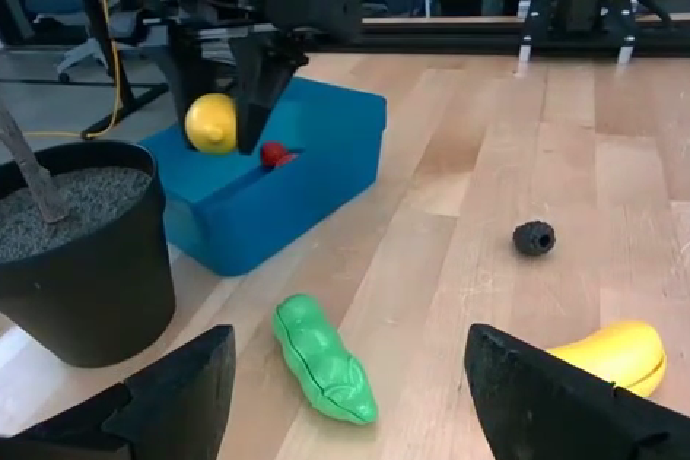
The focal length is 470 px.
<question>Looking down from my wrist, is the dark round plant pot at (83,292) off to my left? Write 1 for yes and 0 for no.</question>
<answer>1</answer>
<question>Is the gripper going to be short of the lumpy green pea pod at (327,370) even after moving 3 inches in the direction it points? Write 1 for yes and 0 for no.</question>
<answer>1</answer>
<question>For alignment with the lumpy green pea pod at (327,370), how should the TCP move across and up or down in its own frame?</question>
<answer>left by 0.2 centimetres, then down by 6.9 centimetres</answer>
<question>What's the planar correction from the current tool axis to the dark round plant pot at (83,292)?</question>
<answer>left by 12.3 centimetres, then down by 3.6 centimetres</answer>
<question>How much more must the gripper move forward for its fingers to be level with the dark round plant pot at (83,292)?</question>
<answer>11.8 centimetres</answer>
